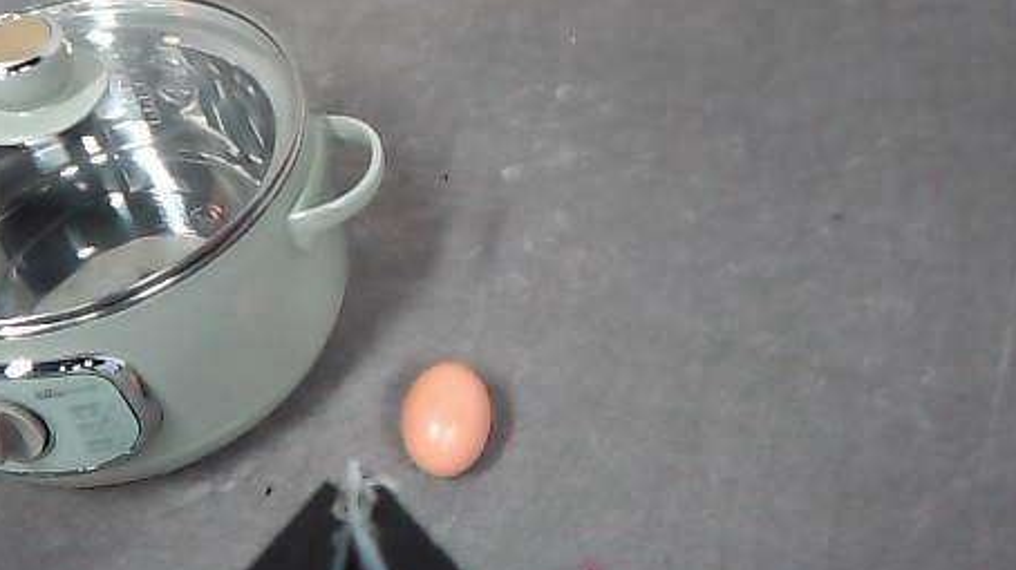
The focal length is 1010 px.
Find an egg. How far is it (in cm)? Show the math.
Position in the image: (446, 419)
Endpoints: (446, 363), (446, 475)
Size in pixels = 475 - 363 = 112 px
Real size ≈ 5.3 cm
Depth = focal length × real size / size in pixels = 1010 × 5.3 / 112 = 47.8 cm
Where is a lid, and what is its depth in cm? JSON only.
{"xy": [68, 155], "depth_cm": 54.9}
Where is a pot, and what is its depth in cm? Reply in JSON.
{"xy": [72, 222], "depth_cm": 56.7}
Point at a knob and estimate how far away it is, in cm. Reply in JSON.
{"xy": [3, 430], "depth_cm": 42.7}
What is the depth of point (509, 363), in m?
0.525
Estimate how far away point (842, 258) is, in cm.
53.8
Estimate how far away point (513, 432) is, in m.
0.497
